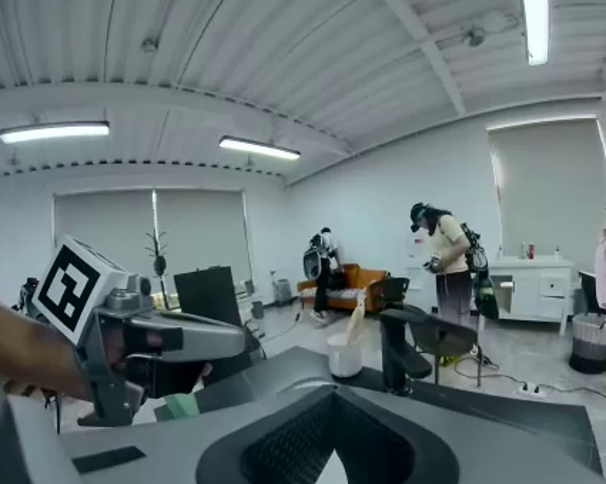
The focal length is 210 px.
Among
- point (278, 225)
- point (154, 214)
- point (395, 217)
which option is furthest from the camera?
point (278, 225)

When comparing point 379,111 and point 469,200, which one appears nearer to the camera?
point 469,200

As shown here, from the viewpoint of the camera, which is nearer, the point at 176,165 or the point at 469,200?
the point at 469,200

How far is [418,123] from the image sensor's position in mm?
2656

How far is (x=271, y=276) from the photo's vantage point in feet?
15.242

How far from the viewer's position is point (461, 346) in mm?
985

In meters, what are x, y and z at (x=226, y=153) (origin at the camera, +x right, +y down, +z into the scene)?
(-1.321, -1.522, 3.622)

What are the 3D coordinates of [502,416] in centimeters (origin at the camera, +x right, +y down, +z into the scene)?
(35.0, 30.5, 20.4)

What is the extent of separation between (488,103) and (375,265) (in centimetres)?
285.8

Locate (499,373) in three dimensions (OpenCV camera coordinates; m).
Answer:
(1.516, 0.993, 1.049)

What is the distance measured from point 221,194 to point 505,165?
471.1 cm

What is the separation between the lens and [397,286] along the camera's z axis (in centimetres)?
241.2

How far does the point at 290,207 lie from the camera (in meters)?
4.997

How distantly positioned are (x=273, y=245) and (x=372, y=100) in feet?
10.851

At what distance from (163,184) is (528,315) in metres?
5.519

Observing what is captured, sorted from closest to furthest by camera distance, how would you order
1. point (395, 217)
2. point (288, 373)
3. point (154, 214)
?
point (288, 373) < point (395, 217) < point (154, 214)

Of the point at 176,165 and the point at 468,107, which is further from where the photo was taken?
the point at 176,165

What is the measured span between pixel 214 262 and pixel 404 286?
11.154 feet

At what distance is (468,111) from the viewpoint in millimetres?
2113

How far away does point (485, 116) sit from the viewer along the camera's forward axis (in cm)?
212.9

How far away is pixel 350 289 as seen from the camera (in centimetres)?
333.7

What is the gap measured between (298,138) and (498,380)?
3.533 metres

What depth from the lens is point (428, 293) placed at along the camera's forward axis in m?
2.499
